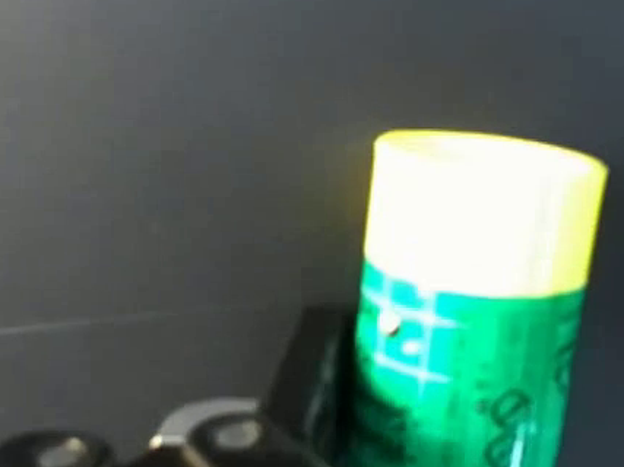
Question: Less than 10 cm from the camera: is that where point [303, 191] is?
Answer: no

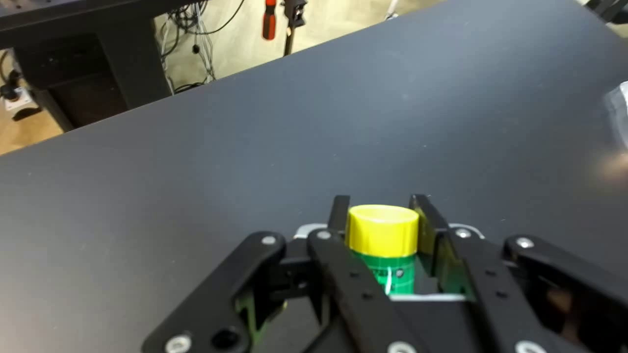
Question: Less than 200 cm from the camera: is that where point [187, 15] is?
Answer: yes

